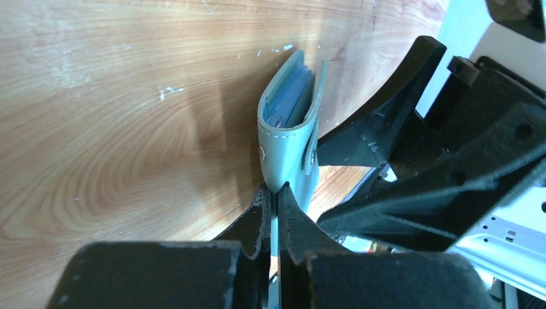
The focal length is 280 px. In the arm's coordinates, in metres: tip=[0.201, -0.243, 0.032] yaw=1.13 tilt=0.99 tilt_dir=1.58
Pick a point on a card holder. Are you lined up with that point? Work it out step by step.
Card holder: pixel (289, 161)
Where the gripper would land if lowered vertically: (237, 172)
Gap right in the image ≈ -0.003 m
Gap up in the image ≈ 0.023 m
Image right, in the arm's axes = (cos(yaw), sin(yaw)) = (cos(1.13), sin(1.13)) = (0.427, 0.904)
Image up, in the arm's axes = (-sin(yaw), cos(yaw)) = (-0.904, 0.427)
Move = gap right × image right + gap up × image up = -0.003 × (0.427, 0.904) + 0.023 × (-0.904, 0.427) = (-0.022, 0.007) m
Target = tip + move = (0.201, -0.243) + (-0.022, 0.007) = (0.179, -0.236) m
Length of the move = √((-0.022)² + 0.007²) = 0.023 m
Lined up (within 0.02 m)? 0.023 ≥ 0.02, so no
